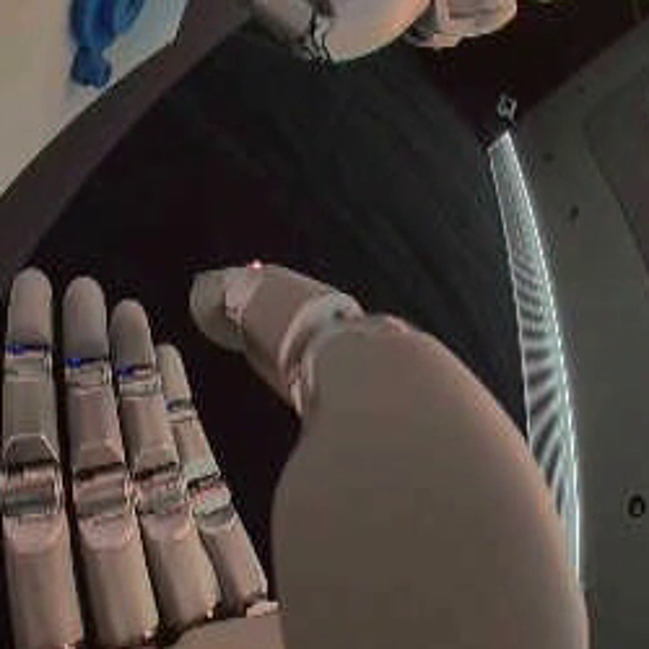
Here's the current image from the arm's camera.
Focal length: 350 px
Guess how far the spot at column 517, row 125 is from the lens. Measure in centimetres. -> Around 256 centimeters.
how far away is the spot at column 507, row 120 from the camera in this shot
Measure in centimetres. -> I'd say 259 centimeters.
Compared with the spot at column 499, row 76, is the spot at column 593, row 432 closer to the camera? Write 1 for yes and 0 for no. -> 1
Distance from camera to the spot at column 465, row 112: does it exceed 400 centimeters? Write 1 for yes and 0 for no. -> 0
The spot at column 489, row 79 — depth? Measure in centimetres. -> It's 241 centimeters away.
